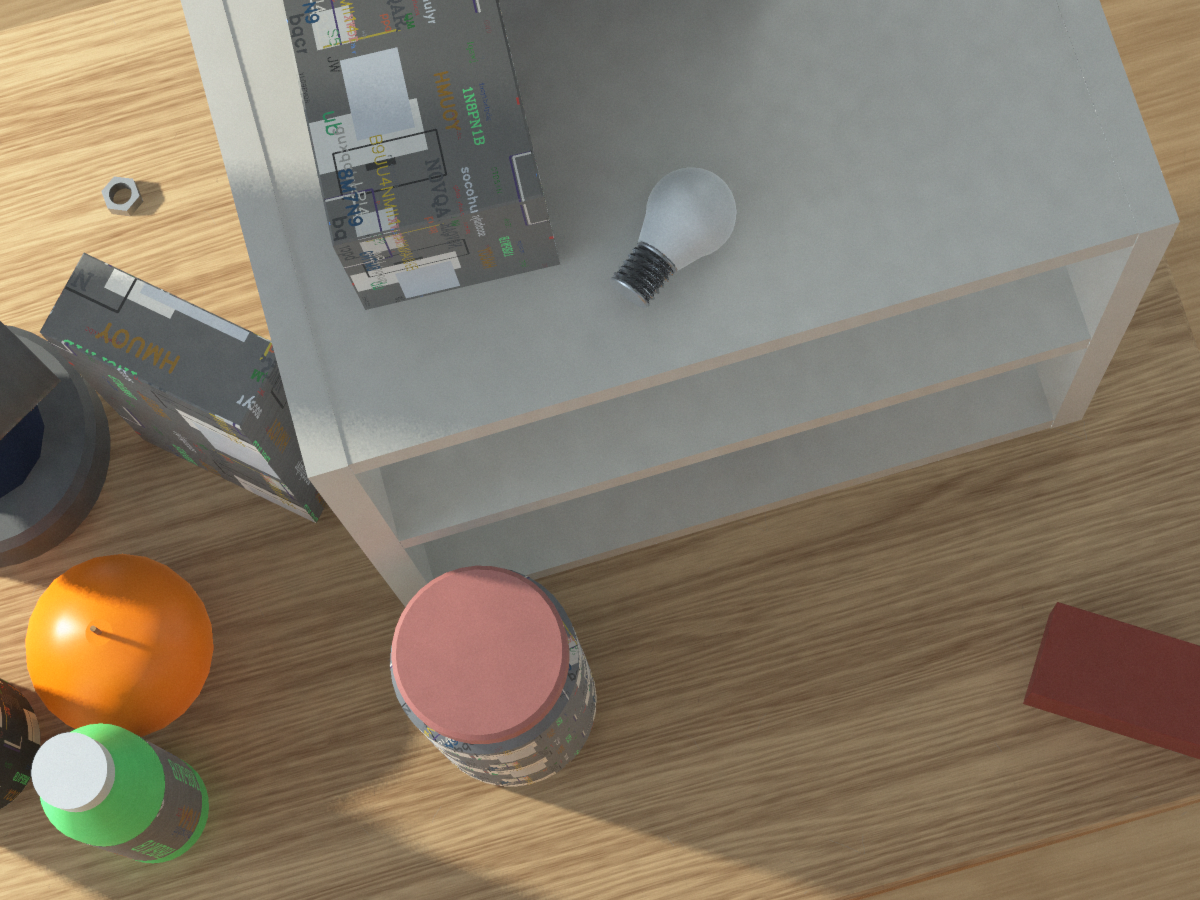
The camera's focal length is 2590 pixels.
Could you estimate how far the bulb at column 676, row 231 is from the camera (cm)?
88.3 cm
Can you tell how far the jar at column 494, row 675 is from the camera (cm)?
101.4 cm
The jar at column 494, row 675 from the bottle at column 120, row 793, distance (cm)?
15.9 cm
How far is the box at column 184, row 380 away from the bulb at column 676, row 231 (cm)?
23.5 cm
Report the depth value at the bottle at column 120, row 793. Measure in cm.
103.4 cm
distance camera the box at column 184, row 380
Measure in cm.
101.4 cm
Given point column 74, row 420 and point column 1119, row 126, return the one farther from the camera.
Point column 74, row 420
